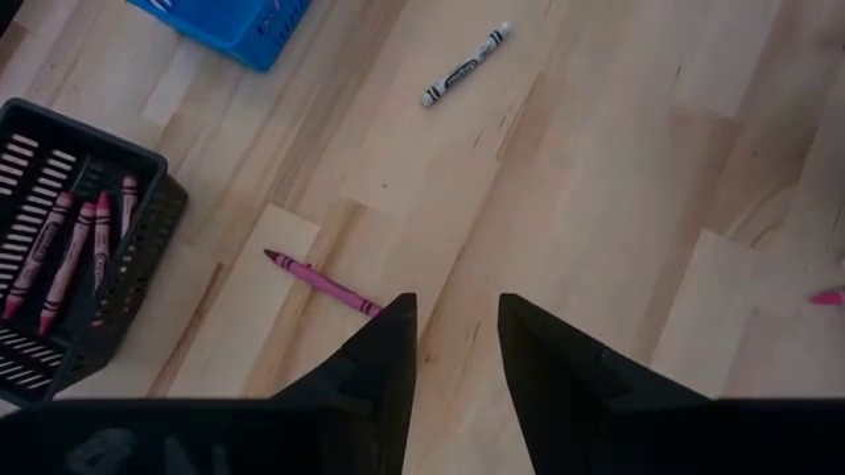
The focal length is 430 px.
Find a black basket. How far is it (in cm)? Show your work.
Position in the image: (54, 147)
Endpoints: (93, 128), (93, 372)
Apparent span = 372 - 128 = 244 px
Actual span ~ 14.9 cm
Distance from the camera = focal length * actual span / apparent span = 430 * 14.9 / 244 = 26.3 cm
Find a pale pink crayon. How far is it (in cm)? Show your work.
Position in the image: (57, 292)
Endpoints: (41, 334), (91, 203)
Apparent span = sqrt((91 - 41)**2 + (334 - 203)**2) = 140 px
Actual span ~ 9.3 cm
Distance from the camera = focal length * actual span / apparent span = 430 * 9.3 / 140 = 28.6 cm
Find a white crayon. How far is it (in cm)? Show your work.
Position in the image: (458, 73)
Endpoints: (422, 104), (511, 25)
Apparent span = sqrt((511 - 422)**2 + (104 - 25)**2) = 119 px
Actual span ~ 8.6 cm
Distance from the camera = focal length * actual span / apparent span = 430 * 8.6 / 119 = 31.1 cm
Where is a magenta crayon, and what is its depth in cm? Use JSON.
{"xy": [324, 284], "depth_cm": 28.2}
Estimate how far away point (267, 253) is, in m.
0.289
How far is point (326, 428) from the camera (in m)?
0.036
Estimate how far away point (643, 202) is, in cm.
28.5
